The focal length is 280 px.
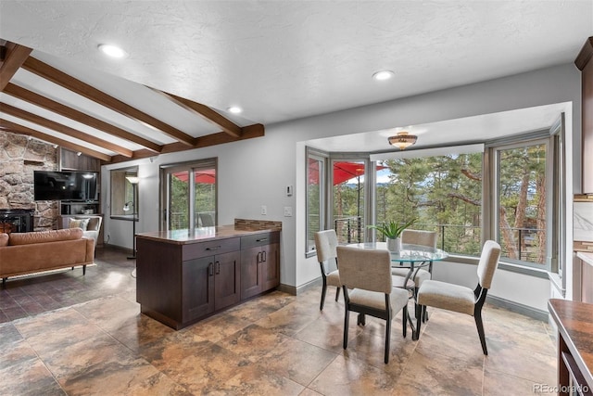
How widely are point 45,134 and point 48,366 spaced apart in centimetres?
618

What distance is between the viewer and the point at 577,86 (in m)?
2.14

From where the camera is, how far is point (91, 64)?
220cm

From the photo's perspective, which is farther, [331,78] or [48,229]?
[48,229]

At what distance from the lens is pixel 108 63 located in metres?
2.17

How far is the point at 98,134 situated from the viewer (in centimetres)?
574

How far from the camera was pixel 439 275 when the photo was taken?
12.8 ft

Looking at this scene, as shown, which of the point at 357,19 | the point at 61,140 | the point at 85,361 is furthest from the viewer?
the point at 61,140

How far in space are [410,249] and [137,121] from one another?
4.25 m

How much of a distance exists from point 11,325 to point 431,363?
3.99m

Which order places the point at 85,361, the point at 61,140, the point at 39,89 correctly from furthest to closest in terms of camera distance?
the point at 61,140
the point at 39,89
the point at 85,361

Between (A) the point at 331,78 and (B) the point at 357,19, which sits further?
(A) the point at 331,78

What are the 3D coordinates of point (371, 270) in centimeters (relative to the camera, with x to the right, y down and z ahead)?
(60, 58, 225)

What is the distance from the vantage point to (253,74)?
2.40 meters

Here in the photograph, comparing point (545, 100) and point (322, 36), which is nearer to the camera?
point (322, 36)

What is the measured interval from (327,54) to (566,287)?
2713mm

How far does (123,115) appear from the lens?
4113mm

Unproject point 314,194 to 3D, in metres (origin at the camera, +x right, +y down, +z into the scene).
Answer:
(0.28, -0.06, 4.34)

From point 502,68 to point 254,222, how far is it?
332 centimetres

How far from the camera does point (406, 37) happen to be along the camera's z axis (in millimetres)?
1826

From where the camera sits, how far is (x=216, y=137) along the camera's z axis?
466 cm

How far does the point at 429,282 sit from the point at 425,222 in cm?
179

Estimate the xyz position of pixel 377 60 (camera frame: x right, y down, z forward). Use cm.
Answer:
(62, -105, 213)
